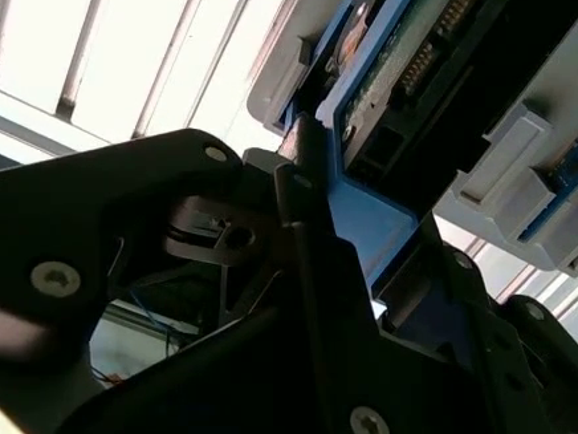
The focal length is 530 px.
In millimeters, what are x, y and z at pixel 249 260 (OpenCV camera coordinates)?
(-8, 9, 111)

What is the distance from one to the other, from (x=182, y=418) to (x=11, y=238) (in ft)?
0.110

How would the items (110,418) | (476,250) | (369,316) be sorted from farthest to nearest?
(476,250) → (369,316) → (110,418)

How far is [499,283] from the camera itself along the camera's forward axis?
1.047ft

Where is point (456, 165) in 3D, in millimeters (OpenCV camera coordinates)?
(37, -12, 115)

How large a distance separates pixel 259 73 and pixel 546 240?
183mm

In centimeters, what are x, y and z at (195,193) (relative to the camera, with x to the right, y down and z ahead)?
(-1.8, -0.5, 10.0)

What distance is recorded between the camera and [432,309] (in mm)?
109

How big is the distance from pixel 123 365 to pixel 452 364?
1.406 m

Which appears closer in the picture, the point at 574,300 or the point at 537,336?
the point at 537,336

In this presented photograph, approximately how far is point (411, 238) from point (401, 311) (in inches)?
0.73

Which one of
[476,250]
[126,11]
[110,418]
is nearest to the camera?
[110,418]

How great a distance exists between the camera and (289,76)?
24.3 cm

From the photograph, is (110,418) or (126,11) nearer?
(110,418)

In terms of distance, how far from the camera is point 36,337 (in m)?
0.065

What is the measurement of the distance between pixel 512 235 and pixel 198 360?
0.235 metres

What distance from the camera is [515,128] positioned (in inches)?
9.89

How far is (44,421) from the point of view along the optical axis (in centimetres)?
6.3

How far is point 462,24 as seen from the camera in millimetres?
102

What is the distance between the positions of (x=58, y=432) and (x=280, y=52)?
21.6 cm

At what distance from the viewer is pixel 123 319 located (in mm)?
1281

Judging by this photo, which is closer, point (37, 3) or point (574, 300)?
point (37, 3)

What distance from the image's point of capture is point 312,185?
0.113 metres
